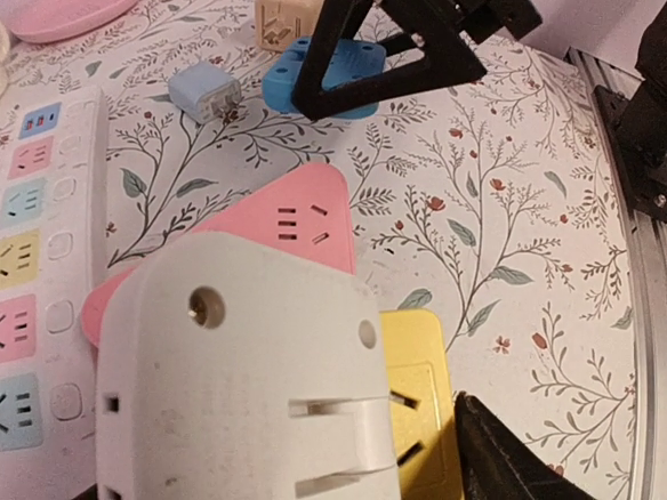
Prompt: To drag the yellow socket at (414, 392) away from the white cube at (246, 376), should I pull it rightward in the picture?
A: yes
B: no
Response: A

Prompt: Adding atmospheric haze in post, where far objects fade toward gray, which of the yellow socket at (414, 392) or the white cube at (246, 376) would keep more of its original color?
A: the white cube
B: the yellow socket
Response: A

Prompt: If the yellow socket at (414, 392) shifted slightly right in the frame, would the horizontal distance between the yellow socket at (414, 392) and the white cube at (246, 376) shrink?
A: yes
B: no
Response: B

